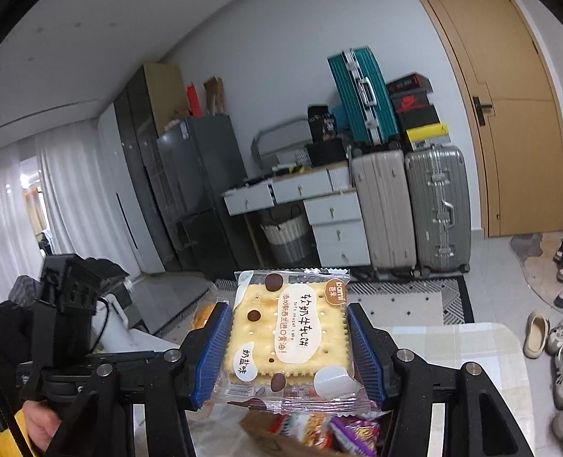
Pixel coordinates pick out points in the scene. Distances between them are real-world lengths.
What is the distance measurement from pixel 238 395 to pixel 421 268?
1.61 m

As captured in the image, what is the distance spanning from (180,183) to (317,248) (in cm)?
141.5

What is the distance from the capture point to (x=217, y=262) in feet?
7.53

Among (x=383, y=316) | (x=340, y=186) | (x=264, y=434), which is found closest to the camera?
(x=264, y=434)

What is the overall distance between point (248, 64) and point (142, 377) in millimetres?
2526

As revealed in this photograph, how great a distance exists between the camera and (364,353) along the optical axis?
8.1 centimetres

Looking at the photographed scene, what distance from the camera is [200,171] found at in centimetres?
199.9

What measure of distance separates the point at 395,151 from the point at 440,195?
0.37 m

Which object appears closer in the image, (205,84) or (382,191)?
(382,191)

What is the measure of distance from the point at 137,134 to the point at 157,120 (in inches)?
17.31

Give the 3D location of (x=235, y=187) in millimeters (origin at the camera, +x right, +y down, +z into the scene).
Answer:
(-387, -352, 2033)

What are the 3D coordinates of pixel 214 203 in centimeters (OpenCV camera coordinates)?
(-57.7, -22.2, 204.4)

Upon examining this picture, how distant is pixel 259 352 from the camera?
0.331 feet

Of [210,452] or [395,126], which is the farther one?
[395,126]

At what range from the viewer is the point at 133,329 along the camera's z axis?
0.98 m

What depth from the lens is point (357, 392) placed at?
0.09 m

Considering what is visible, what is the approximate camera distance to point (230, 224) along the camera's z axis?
2.12 metres

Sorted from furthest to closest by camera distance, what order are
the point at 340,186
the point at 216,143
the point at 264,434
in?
1. the point at 216,143
2. the point at 340,186
3. the point at 264,434

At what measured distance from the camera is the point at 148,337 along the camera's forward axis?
88.7cm

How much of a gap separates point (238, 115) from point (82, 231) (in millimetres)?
2698

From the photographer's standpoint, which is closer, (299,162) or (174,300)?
(299,162)

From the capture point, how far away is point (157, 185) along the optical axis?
2.45 m

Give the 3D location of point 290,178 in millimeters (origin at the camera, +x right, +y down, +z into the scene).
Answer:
(59, -344, 1647)
